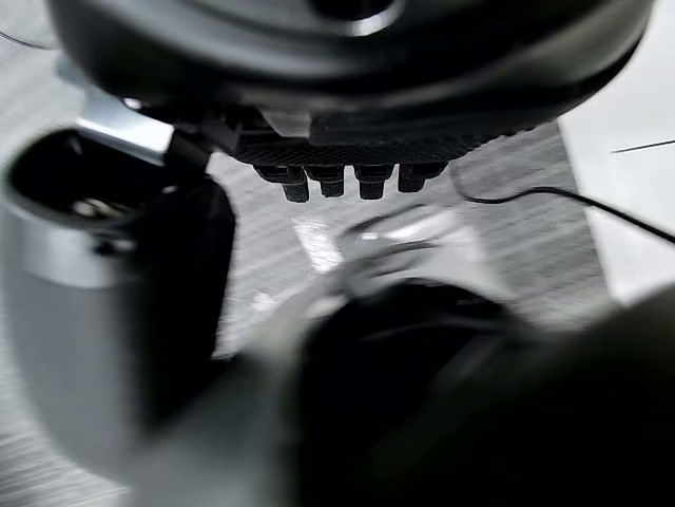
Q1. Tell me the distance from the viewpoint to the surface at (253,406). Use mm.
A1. Around 72 millimetres

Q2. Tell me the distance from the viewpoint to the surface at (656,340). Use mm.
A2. Around 61 millimetres

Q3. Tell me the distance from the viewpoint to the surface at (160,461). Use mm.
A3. Around 66 millimetres

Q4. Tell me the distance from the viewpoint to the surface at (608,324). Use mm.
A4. Around 69 millimetres

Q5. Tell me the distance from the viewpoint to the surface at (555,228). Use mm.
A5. Around 641 millimetres

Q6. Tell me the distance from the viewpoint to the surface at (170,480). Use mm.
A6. Around 65 millimetres

